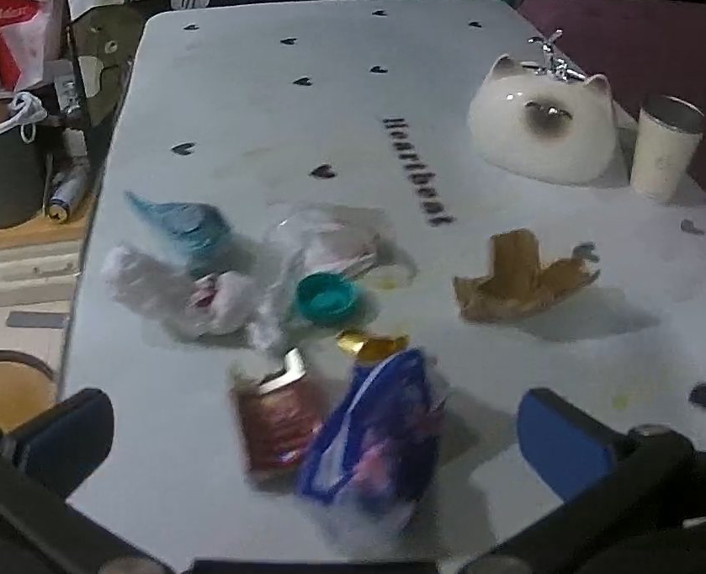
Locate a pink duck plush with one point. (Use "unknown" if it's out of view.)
unknown
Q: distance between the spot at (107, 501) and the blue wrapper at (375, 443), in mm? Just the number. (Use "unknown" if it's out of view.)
183
